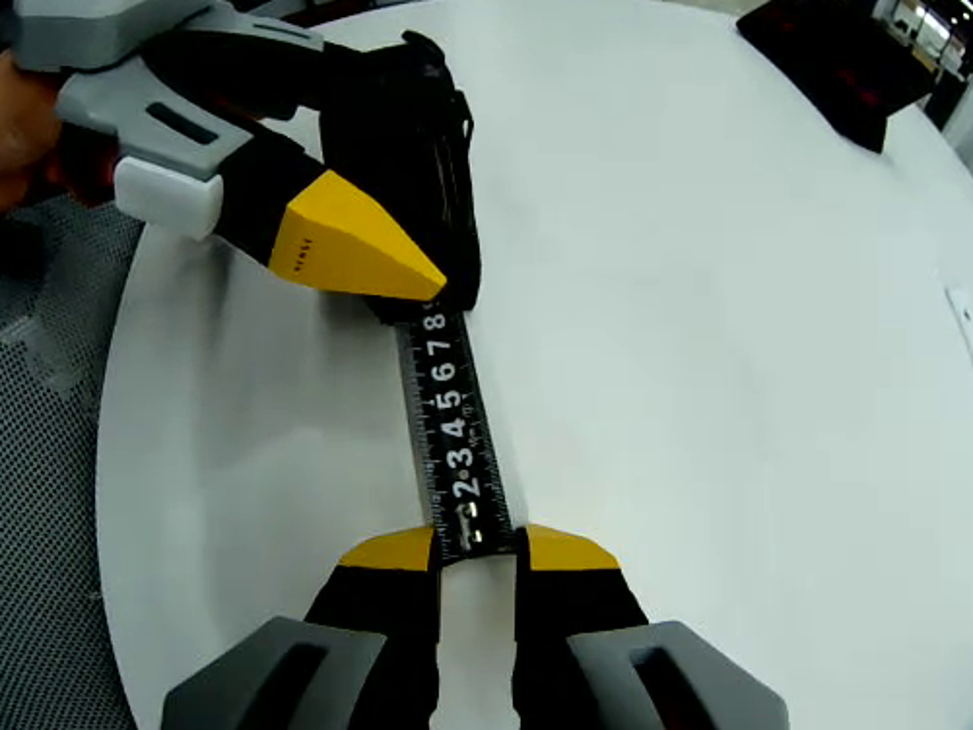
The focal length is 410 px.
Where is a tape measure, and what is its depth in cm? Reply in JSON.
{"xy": [459, 470], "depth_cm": 11.1}
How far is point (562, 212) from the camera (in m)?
0.190
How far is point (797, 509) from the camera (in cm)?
11.8
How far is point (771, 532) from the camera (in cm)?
11.5
